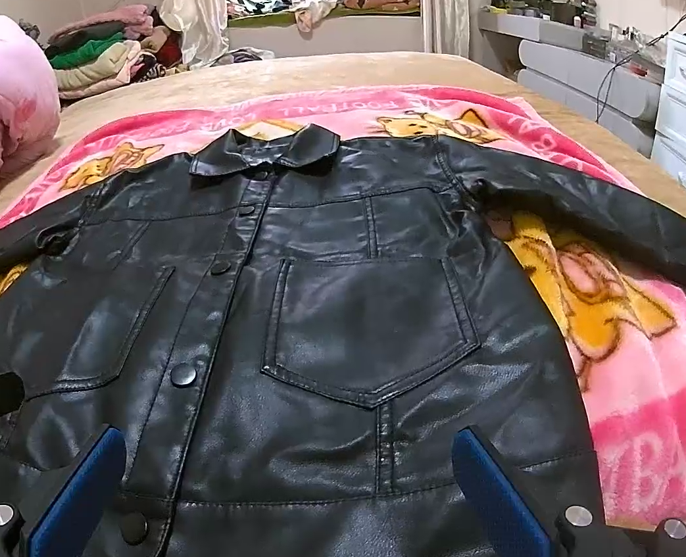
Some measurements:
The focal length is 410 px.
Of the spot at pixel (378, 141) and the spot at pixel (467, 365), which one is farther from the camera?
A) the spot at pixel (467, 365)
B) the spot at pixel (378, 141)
B) the spot at pixel (378, 141)
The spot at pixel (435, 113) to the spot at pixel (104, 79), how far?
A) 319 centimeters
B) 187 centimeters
B) 187 centimeters
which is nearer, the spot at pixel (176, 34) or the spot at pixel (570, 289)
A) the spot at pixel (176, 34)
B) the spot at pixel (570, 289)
B) the spot at pixel (570, 289)
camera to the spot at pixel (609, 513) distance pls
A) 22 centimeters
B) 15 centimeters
B) 15 centimeters
